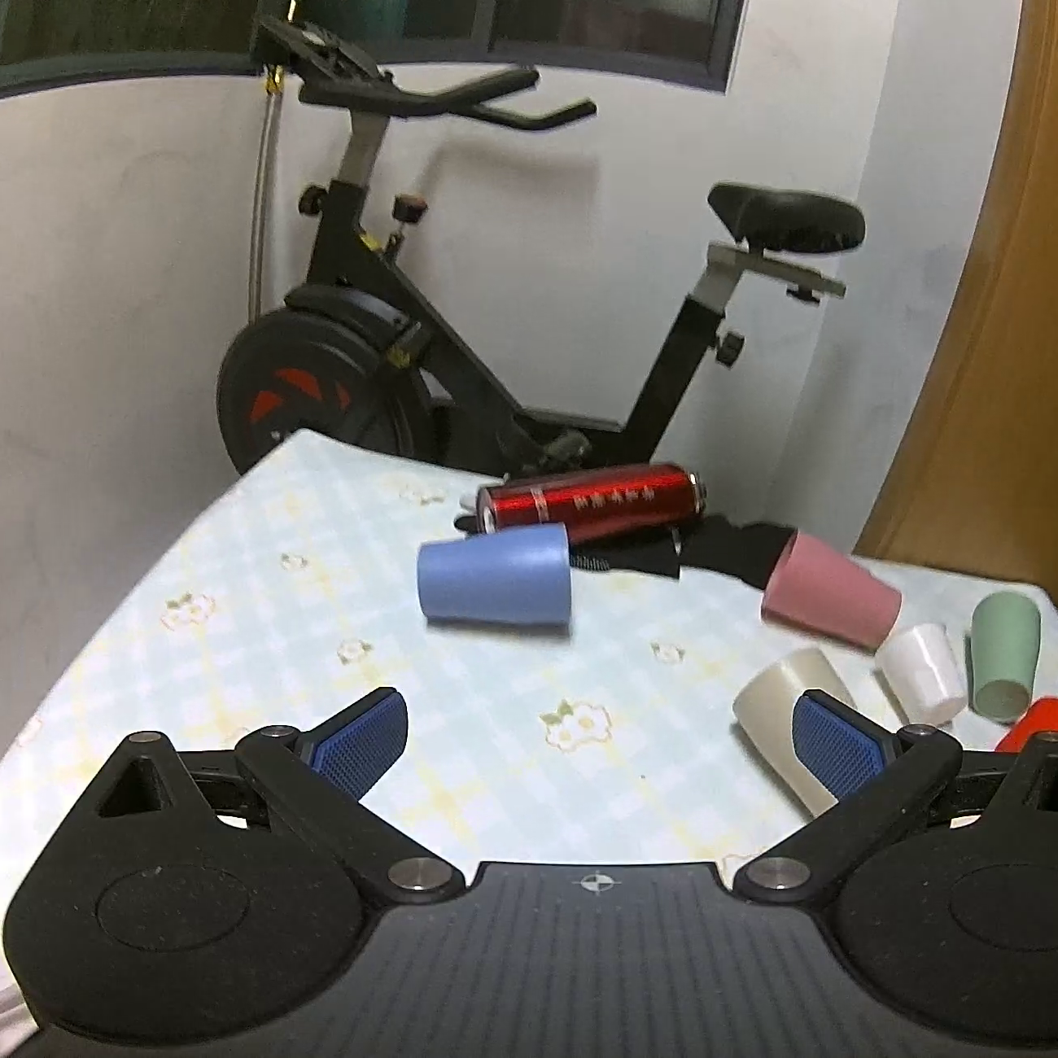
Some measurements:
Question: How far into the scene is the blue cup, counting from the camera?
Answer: 16 inches

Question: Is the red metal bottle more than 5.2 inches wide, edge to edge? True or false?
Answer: false

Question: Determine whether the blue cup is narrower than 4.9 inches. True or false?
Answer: true

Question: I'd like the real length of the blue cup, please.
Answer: 4 inches

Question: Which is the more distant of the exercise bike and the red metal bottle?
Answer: the exercise bike

